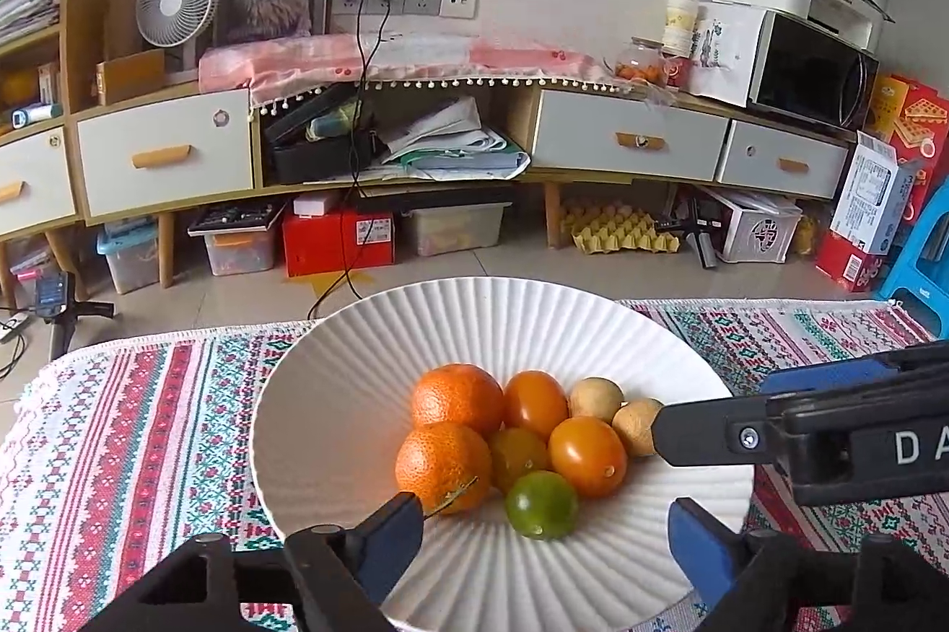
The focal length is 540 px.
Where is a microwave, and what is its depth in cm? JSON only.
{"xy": [755, 58], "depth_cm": 84.4}
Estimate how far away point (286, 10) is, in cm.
70.3
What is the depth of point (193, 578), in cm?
7.6
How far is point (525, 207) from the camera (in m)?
1.056
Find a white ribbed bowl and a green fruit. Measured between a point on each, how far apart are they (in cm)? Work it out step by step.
White ribbed bowl: pixel (330, 426), depth ~ 18.5 cm
Green fruit: pixel (539, 504), depth ~ 16.6 cm
Gap across the image ~ 8.0 cm
Depth gap = 18.5 - 16.6 = 1.9 cm
Distance = sqrt(gap across the image**2 + depth gap**2) = sqrt(8.0**2 + 1.9**2) = 8.2 cm
